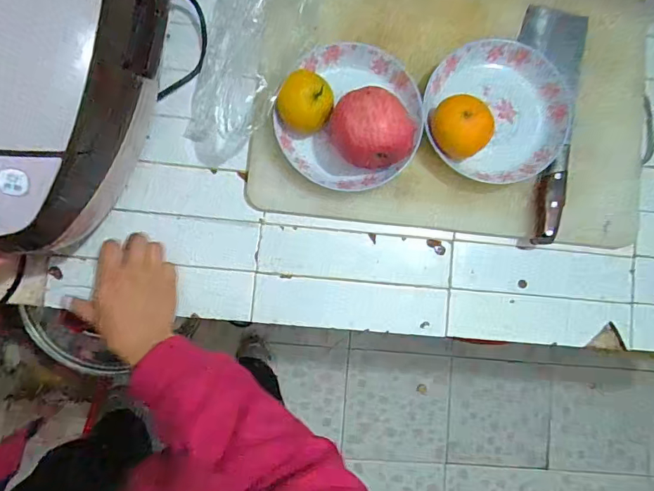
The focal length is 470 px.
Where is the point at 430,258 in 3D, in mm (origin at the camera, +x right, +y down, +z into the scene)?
(127, 16, 575)

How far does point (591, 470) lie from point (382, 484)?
54.5 cm

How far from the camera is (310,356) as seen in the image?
1212 millimetres

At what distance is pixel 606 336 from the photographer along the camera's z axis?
22.82 inches

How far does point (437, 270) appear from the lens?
57.4 cm

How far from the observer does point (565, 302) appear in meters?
0.572

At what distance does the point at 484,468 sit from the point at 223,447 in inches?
41.73

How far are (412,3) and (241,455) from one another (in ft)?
1.762

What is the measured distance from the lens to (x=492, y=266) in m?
0.574

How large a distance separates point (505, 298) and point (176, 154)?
17.23 inches

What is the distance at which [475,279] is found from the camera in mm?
575

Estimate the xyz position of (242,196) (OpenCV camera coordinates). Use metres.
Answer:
(-0.102, -0.059, 0.562)

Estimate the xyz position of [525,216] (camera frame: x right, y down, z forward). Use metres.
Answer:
(0.241, -0.035, 0.564)

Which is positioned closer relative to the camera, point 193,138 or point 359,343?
point 193,138

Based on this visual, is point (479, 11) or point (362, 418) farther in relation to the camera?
point (362, 418)

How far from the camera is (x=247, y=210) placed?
562 millimetres

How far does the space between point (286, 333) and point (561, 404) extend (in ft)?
2.392

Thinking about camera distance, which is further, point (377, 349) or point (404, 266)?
point (377, 349)

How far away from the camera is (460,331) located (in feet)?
1.857

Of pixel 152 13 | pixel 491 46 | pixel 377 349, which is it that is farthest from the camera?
pixel 377 349

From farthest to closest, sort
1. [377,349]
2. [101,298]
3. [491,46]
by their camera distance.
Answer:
[377,349]
[491,46]
[101,298]

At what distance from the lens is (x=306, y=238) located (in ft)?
1.859

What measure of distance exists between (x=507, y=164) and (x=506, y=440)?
96.0cm
